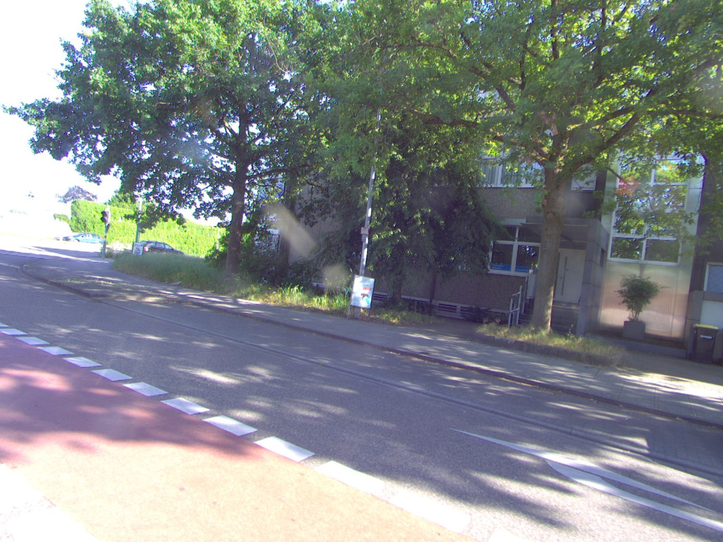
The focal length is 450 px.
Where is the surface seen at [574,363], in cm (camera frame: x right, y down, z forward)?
(461, 193, 936)

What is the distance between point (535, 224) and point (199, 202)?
14.7m

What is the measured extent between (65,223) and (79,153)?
55315 mm

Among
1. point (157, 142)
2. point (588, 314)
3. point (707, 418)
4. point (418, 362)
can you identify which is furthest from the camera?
point (157, 142)

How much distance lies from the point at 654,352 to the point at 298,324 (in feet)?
35.6

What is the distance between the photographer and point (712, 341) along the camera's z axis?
468 inches

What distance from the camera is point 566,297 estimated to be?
18508 mm

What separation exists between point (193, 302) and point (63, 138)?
21.1 ft

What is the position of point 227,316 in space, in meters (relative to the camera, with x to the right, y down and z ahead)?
(-3.41, 1.14, 11.64)

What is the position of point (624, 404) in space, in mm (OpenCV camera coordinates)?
(4143, 2030, 6749)

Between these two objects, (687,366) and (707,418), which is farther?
(687,366)

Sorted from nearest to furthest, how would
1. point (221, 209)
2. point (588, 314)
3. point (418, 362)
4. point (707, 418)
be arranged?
point (707, 418) < point (418, 362) < point (588, 314) < point (221, 209)

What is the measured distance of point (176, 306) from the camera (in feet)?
40.5

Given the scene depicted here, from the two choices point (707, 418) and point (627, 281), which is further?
point (627, 281)

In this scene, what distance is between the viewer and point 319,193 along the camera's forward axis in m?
25.8

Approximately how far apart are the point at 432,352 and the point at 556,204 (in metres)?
4.95

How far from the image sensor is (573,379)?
803 centimetres

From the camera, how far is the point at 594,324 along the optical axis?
53.4 ft

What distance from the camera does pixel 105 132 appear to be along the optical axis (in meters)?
13.9

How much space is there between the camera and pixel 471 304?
20.2 m

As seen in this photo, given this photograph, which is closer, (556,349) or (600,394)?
(600,394)

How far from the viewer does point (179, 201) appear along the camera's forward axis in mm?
20164

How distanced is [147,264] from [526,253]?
1774cm
